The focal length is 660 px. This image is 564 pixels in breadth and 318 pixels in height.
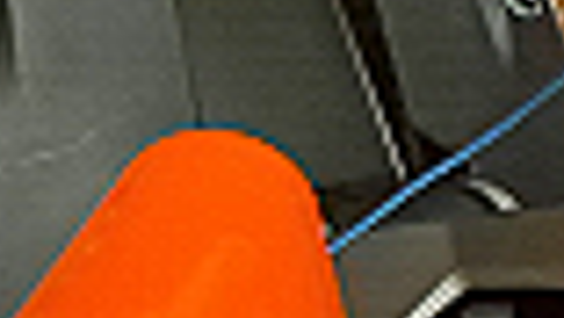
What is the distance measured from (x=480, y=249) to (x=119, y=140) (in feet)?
0.818

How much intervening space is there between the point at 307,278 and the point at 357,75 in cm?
50.1

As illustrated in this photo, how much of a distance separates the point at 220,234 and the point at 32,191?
325 mm

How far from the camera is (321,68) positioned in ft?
1.956

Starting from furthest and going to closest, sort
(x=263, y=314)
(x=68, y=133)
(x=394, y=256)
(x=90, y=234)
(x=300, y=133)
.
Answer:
(x=300, y=133), (x=68, y=133), (x=394, y=256), (x=90, y=234), (x=263, y=314)

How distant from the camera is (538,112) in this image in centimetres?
64.9

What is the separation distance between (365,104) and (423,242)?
0.923 feet

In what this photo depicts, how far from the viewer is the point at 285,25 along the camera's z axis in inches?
23.55

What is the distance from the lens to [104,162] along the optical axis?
43.8 cm

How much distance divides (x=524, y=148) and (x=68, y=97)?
1.357ft

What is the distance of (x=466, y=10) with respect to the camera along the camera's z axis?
647 millimetres

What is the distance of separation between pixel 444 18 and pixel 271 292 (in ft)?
1.862

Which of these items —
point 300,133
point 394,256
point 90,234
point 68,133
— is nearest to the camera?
point 90,234

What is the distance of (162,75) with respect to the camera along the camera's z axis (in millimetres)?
475

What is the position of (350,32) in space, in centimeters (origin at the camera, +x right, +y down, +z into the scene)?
(6.3, -11.9, 62.0)

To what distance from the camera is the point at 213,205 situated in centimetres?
13.7

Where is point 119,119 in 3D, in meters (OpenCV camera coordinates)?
(-0.114, -0.028, 0.451)

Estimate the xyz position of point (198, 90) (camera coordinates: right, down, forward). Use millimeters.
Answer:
(-68, -56, 530)

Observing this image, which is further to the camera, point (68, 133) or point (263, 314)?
point (68, 133)

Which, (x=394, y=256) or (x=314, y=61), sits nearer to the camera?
(x=394, y=256)

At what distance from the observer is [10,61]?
43.1 centimetres

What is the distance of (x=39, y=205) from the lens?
41.2cm
